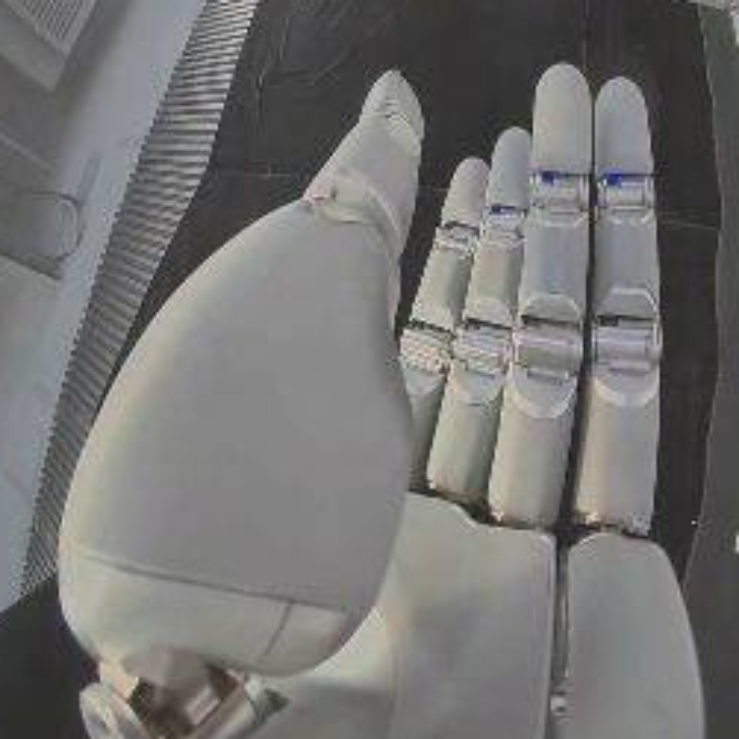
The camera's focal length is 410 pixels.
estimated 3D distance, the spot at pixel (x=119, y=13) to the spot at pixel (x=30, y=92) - 0.58 m
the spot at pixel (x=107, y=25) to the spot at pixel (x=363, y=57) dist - 1.66 m
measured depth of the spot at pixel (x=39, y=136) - 1.50 m
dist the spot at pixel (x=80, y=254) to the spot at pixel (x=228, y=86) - 0.96 m
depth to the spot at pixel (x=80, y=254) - 1.49 m
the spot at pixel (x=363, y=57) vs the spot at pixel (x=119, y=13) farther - the spot at pixel (x=119, y=13)
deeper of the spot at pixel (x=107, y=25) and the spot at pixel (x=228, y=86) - the spot at pixel (x=107, y=25)
